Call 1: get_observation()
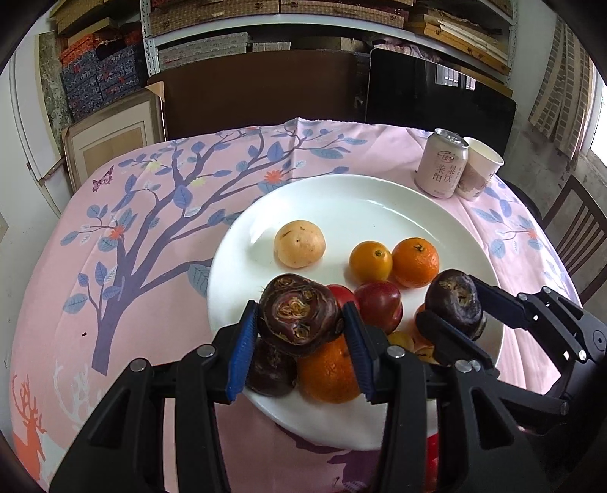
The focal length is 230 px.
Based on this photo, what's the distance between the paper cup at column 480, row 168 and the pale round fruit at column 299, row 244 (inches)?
It comes to 11.2 inches.

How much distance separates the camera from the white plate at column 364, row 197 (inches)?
Estimated at 9.9 inches.

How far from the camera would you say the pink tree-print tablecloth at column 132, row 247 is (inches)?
8.8 inches, roughly.

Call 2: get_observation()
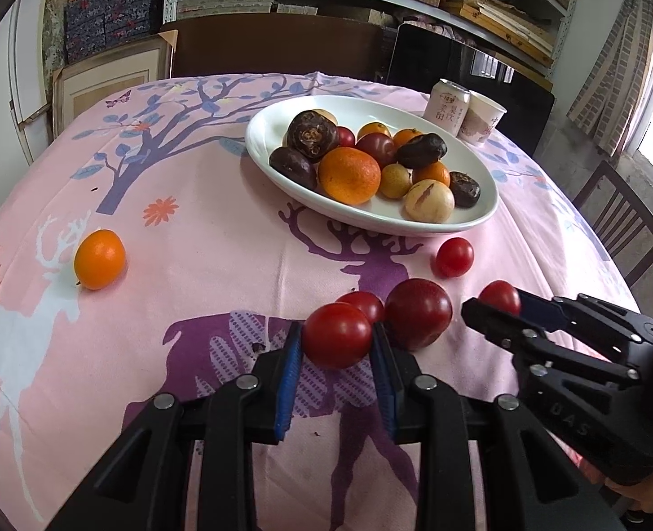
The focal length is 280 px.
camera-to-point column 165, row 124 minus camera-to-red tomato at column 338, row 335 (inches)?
Roughly 6.8 inches farther from the camera.

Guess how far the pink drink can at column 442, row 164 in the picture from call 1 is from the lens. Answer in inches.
Roughly 10.0 inches from the viewpoint.

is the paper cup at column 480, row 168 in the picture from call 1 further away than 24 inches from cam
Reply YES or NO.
NO

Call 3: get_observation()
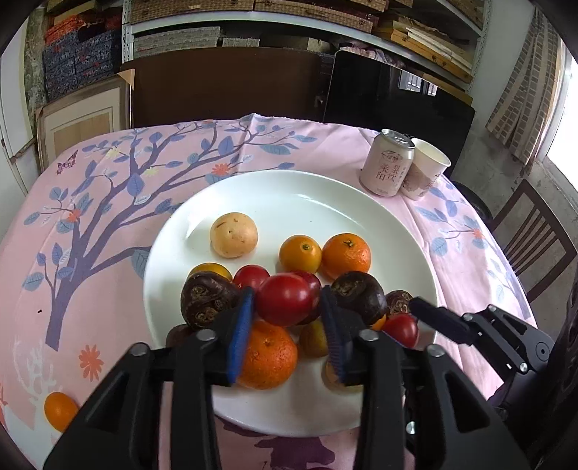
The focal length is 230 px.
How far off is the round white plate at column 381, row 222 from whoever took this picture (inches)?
9.5 inches from the camera.

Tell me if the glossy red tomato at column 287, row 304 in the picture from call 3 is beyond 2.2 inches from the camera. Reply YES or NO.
YES

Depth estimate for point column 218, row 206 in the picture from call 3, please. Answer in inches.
Roughly 8.9 inches from the viewpoint.

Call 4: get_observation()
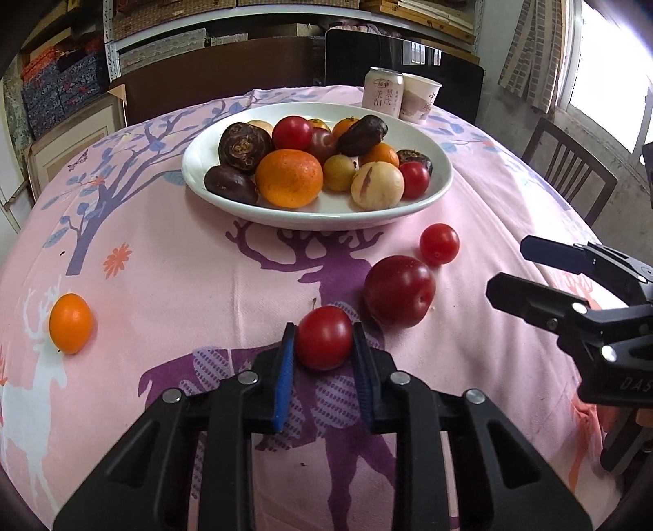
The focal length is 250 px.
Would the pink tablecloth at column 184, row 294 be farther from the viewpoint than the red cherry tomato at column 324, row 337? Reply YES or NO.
YES

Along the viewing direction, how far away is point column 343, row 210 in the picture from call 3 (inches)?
The depth is 10.2 inches.

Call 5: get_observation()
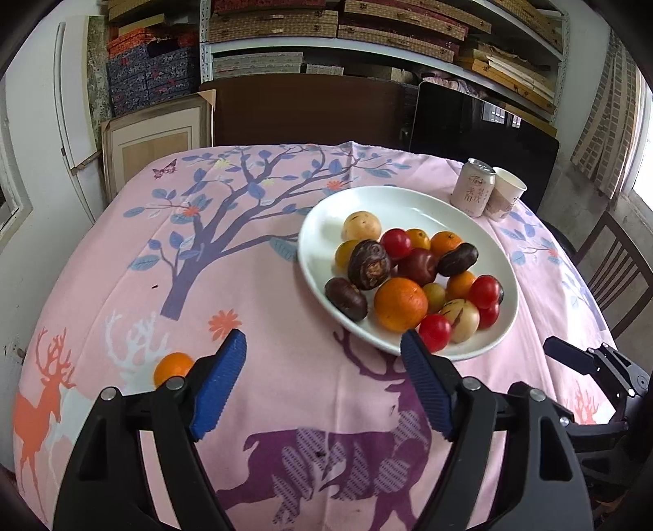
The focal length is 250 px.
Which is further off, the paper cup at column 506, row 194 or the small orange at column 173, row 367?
The paper cup lies farther out.

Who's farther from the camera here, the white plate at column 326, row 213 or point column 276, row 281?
The white plate at column 326, row 213.

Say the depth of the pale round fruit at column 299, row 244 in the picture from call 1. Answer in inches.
7.3 inches from the camera.

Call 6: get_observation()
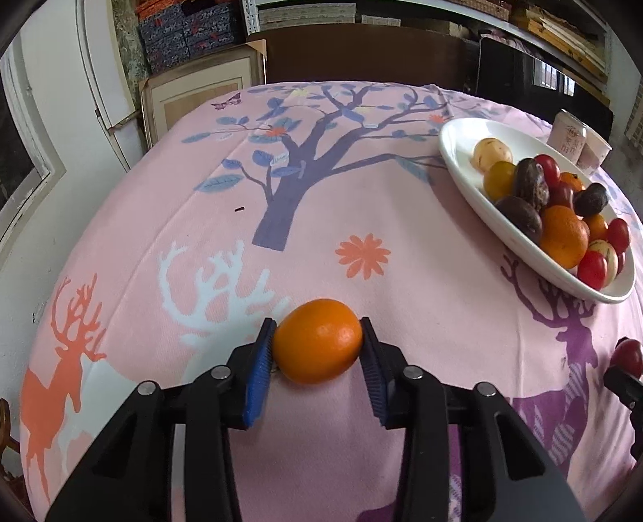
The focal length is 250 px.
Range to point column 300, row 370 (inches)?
Approximately 3.8 inches.

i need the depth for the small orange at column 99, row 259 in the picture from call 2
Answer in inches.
Maybe 5.1 inches.

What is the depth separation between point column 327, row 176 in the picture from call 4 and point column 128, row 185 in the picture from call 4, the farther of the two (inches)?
My estimate is 1.2 inches.

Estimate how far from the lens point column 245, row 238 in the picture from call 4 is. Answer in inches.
The depth is 6.7 inches.

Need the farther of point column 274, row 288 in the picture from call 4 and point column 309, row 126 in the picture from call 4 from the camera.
Point column 309, row 126 in the picture from call 4 is the farther one.

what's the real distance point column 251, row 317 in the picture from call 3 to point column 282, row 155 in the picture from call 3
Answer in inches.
Approximately 11.1 inches.

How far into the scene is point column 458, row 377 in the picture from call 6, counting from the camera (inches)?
Somewhere near 4.2 inches.

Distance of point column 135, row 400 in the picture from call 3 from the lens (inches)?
1.6 inches, roughly.

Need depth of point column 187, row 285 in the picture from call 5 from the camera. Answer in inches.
Its depth is about 9.4 inches.

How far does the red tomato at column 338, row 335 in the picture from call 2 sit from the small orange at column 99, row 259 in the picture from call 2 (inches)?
Just about 5.9 inches.

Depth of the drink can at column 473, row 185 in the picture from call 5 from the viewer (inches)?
Depth: 13.3 inches.

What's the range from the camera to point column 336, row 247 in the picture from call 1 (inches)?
8.8 inches from the camera.

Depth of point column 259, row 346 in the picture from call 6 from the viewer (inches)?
I'd estimate 3.7 inches.

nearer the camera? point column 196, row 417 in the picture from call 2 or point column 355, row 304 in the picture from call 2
The closer one is point column 196, row 417 in the picture from call 2.

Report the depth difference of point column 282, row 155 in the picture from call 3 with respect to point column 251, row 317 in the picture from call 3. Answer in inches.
Just about 8.9 inches.

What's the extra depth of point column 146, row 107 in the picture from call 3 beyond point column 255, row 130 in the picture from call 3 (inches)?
Point column 146, row 107 in the picture from call 3 is 13.7 inches farther back.

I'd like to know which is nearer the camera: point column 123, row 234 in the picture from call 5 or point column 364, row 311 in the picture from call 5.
The nearer one is point column 364, row 311 in the picture from call 5.

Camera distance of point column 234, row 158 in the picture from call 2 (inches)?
Close to 9.6 inches.

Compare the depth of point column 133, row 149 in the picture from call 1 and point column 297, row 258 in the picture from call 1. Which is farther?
That's point column 133, row 149 in the picture from call 1.

